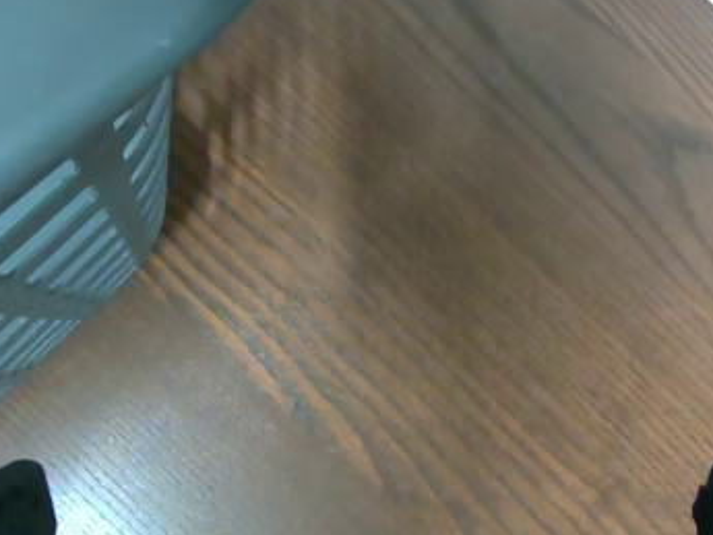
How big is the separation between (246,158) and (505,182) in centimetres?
14.1

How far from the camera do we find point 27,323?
20.3cm

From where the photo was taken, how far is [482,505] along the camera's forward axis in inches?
13.31

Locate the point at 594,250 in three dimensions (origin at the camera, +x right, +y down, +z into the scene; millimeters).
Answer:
(132, -9, 371)

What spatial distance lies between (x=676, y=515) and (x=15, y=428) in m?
0.335

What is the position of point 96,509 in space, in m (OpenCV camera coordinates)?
(-0.120, 0.111, 0.310)

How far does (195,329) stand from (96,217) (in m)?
0.169

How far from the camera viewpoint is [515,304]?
1.177 feet

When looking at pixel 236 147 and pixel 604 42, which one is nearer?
pixel 236 147

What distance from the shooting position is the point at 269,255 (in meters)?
0.342

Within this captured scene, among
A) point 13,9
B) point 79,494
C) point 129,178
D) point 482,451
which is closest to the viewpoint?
point 13,9

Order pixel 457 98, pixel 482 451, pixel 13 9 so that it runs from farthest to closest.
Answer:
pixel 457 98 → pixel 482 451 → pixel 13 9

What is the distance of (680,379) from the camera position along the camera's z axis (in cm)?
36.6

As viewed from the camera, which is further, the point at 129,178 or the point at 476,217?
the point at 476,217

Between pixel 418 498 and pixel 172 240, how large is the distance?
0.177 metres

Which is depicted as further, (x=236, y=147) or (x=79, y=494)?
(x=236, y=147)

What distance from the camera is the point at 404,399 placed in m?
0.341

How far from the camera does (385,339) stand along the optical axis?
0.344 metres

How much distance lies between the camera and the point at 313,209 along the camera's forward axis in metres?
0.350

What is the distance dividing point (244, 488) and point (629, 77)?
31.5cm

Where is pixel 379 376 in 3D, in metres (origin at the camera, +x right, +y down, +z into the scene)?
(0.012, 0.055, 0.341)

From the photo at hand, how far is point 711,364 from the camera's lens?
14.59 inches

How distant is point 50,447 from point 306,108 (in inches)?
8.23
